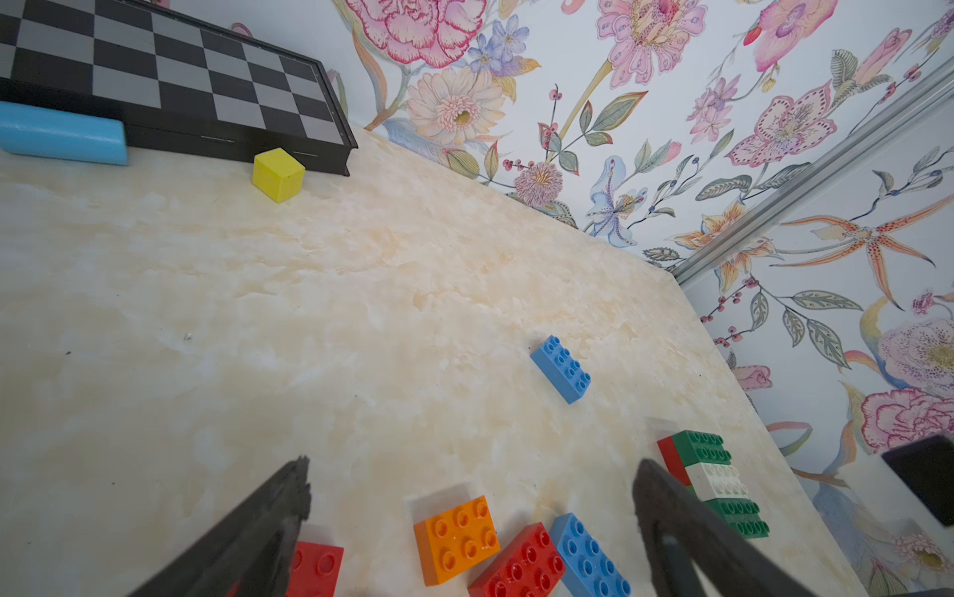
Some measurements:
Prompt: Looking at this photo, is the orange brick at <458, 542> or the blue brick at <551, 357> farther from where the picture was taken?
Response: I think the blue brick.

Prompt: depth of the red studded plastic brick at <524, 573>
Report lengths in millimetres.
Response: I'd say 219 mm.

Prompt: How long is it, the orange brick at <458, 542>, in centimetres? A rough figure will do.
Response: Somewhere around 5 cm.

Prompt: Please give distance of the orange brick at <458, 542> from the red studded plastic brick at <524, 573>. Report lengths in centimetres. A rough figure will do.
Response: About 5 cm.

